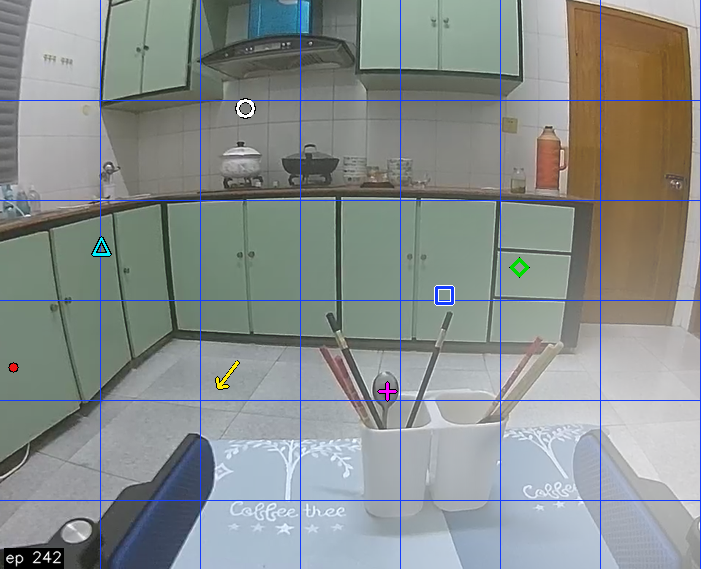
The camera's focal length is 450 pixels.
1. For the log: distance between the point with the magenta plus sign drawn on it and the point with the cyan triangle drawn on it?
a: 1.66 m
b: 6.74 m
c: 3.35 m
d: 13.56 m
a
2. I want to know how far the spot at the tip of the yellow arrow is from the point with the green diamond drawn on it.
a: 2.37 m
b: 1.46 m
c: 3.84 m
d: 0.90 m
b
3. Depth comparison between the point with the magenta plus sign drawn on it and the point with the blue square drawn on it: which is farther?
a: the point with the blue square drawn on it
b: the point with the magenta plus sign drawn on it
a
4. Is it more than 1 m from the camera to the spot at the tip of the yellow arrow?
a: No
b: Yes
b
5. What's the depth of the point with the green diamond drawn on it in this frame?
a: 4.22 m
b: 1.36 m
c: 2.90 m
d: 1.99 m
d
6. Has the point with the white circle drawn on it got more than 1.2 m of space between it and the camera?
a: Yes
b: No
a
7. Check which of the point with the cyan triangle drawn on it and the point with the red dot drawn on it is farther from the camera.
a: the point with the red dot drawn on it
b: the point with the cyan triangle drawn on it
b
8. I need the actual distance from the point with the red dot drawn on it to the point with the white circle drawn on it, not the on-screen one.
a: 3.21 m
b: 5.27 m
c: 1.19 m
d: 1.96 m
d
